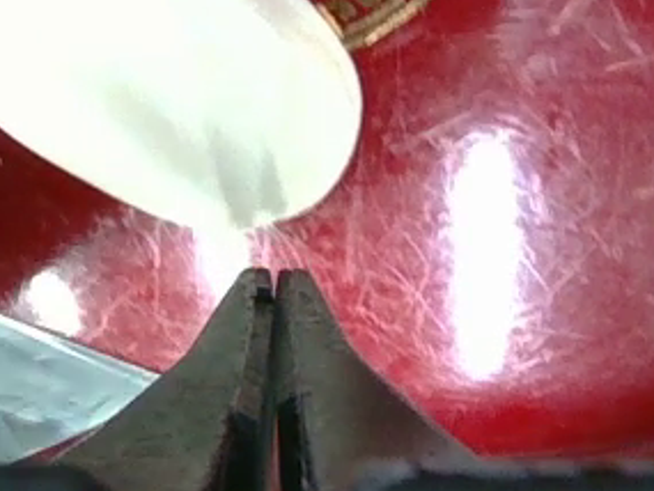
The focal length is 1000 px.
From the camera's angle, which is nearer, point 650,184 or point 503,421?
point 650,184

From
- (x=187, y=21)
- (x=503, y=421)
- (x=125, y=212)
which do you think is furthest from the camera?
(x=503, y=421)

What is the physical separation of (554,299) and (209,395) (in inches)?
3.32

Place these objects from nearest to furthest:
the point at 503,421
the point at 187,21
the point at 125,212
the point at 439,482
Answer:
the point at 439,482 < the point at 187,21 < the point at 125,212 < the point at 503,421

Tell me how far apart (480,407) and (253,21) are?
0.10m

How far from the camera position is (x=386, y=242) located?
0.16 meters

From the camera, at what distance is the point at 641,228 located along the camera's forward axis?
14.8 cm

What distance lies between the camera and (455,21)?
0.404 feet

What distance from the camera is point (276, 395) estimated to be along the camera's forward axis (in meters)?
0.10

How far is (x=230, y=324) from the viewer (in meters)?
0.12

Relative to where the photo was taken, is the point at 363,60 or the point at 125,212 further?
the point at 125,212

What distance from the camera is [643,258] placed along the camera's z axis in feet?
0.50

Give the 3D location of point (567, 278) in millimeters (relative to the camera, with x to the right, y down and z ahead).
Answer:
(38, 5, 159)

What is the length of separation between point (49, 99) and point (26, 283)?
0.06 metres

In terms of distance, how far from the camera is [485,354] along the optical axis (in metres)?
0.18

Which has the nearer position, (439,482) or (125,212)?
(439,482)

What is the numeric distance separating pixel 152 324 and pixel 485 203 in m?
0.07

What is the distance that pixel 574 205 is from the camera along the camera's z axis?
146 millimetres

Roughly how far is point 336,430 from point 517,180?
6.8 cm

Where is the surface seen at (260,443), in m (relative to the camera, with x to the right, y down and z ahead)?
(-0.006, 0.016, 0.084)

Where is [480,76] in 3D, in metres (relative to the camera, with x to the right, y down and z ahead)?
(0.020, -0.022, 0.130)

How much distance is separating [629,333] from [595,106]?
0.168 feet

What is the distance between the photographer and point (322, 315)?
0.12 meters
